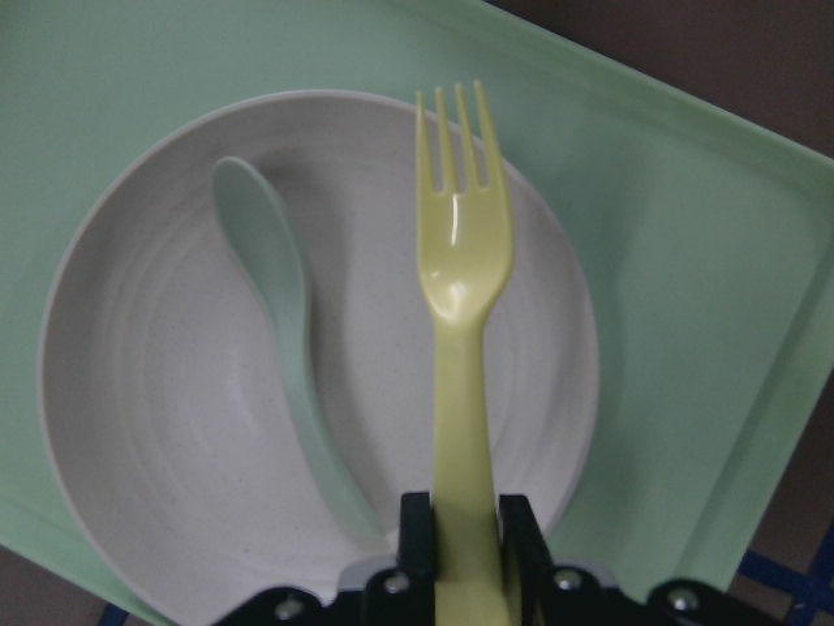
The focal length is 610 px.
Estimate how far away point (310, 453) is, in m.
0.23
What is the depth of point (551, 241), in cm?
22.8
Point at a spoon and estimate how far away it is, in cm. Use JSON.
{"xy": [256, 224], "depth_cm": 23.5}
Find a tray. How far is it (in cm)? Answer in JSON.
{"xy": [696, 215], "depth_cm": 23.7}
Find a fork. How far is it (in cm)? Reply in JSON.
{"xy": [464, 218], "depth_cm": 18.4}
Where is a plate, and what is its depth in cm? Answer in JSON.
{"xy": [184, 476], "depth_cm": 23.9}
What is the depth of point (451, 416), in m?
0.17
